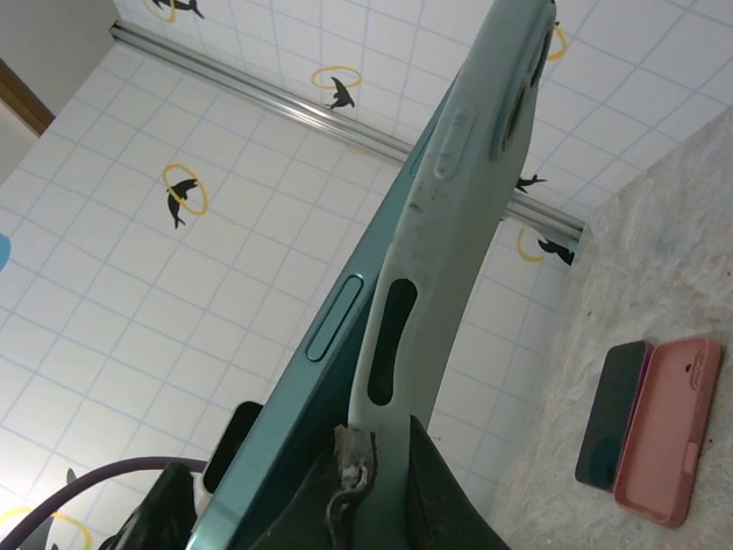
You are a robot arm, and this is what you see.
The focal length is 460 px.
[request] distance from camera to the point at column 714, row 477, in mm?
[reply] 310
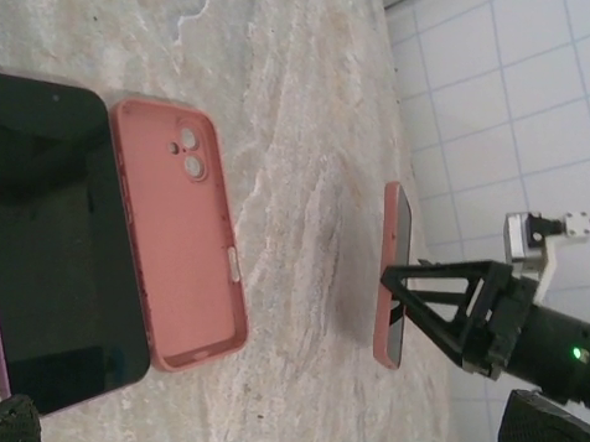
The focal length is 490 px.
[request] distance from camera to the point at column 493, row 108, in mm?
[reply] 657
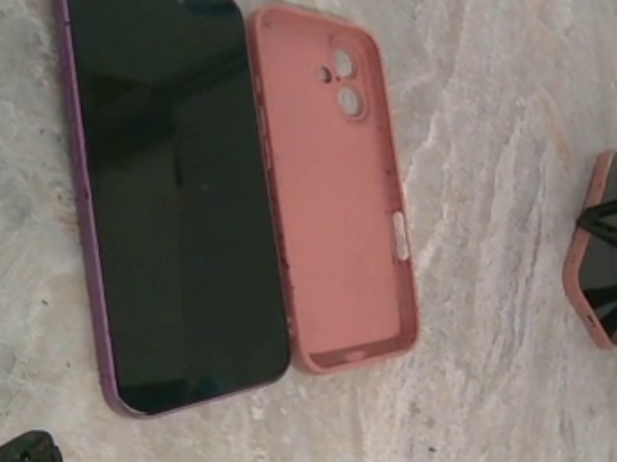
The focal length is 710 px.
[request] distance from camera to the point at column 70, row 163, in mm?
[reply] 226
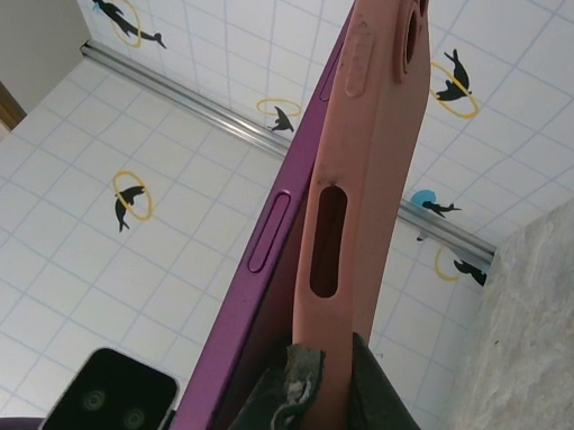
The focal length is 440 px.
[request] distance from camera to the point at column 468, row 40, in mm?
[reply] 508
